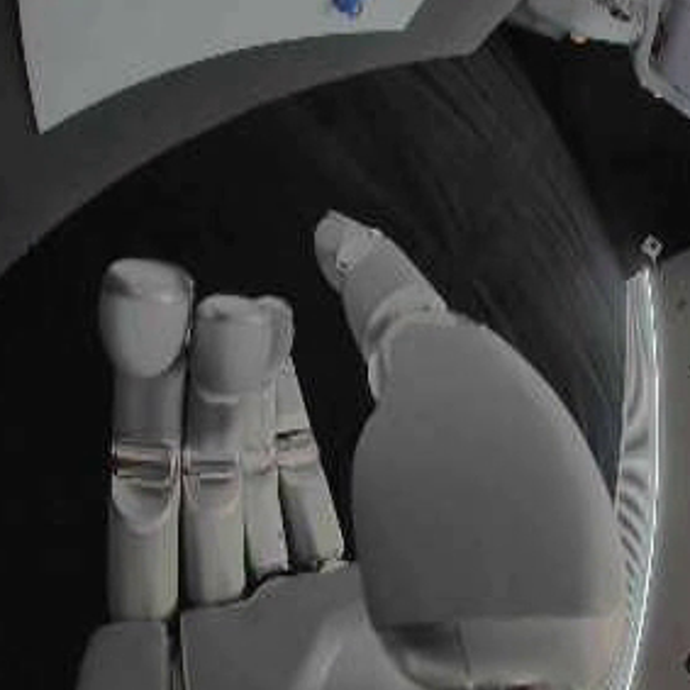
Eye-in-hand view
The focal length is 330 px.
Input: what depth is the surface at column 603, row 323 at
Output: 71.2 inches
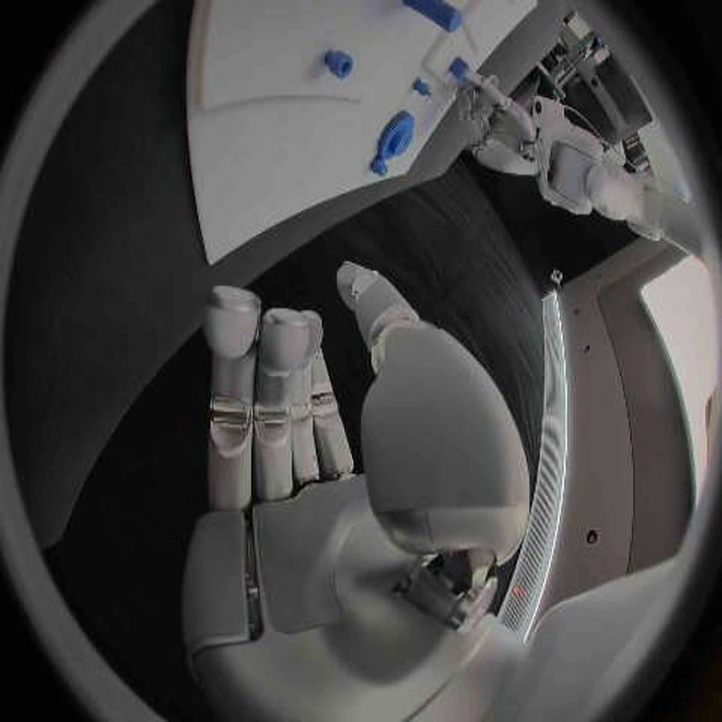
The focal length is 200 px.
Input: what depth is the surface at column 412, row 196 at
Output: 43.9 inches
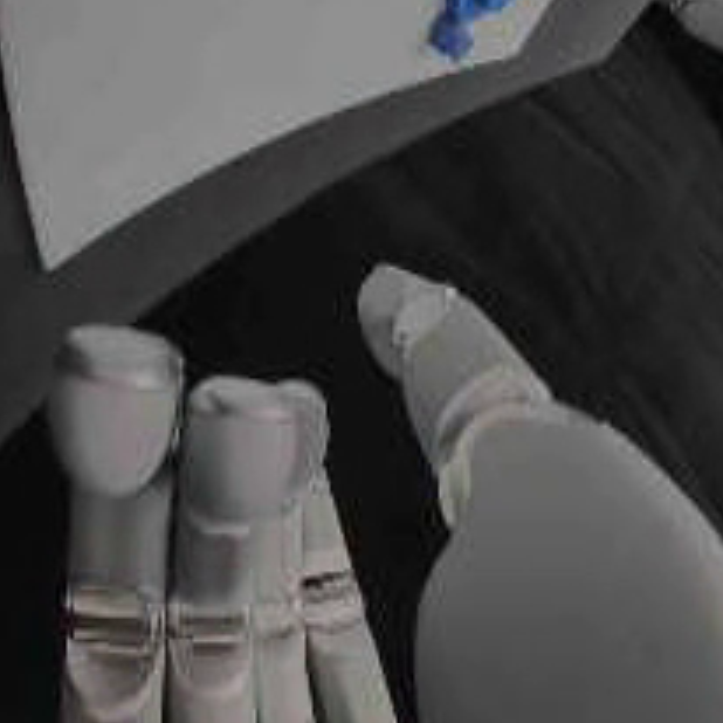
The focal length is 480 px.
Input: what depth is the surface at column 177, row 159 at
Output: 7.3 inches
